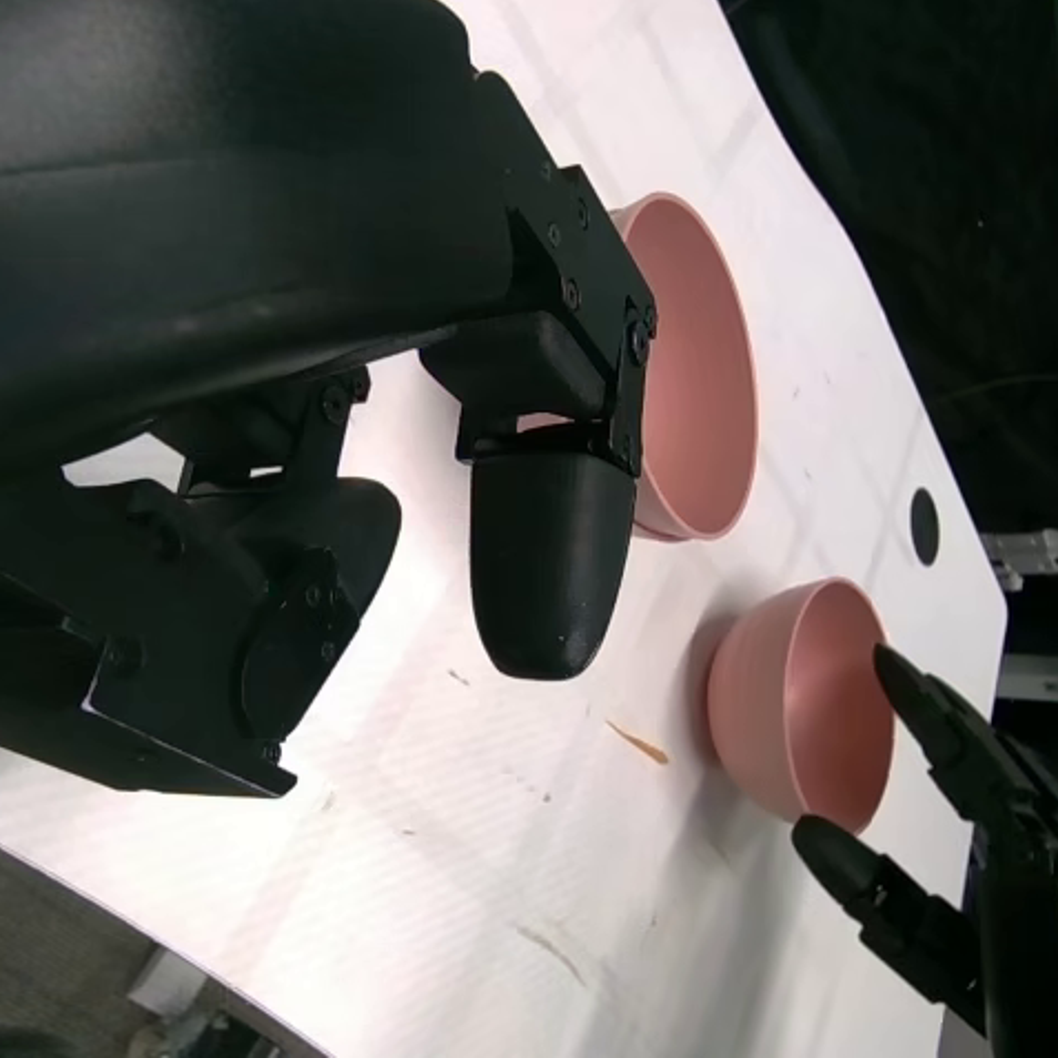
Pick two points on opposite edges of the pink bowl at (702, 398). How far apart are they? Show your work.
True size ≈ 12.3 cm
Edges: (676, 199), (703, 537)
Apparent size = √((703 − 676)² + (537 − 199)²) = 339 px
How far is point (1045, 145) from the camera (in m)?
0.785
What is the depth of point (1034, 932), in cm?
29.5
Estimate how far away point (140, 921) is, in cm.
22.1
